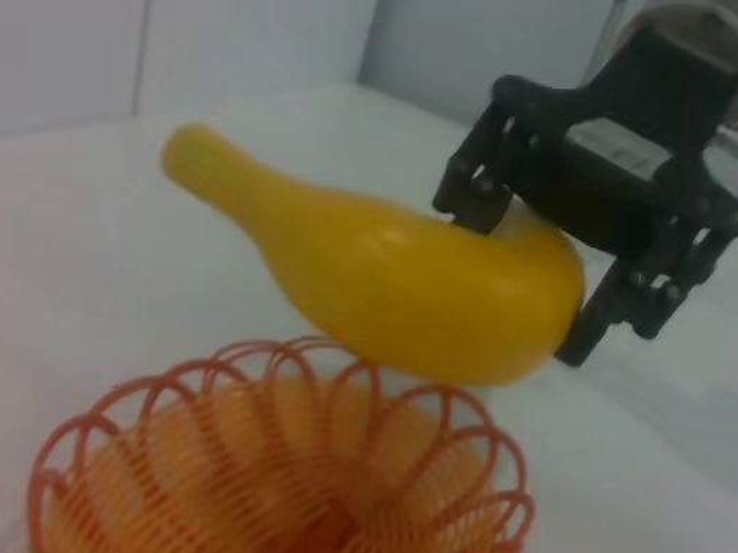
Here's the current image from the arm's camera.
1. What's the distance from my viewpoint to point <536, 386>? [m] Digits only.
0.458
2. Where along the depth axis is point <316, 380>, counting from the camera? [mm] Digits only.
328
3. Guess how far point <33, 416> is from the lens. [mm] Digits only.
339
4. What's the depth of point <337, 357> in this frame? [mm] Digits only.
432
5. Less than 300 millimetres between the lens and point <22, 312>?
No.
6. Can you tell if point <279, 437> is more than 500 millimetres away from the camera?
No.
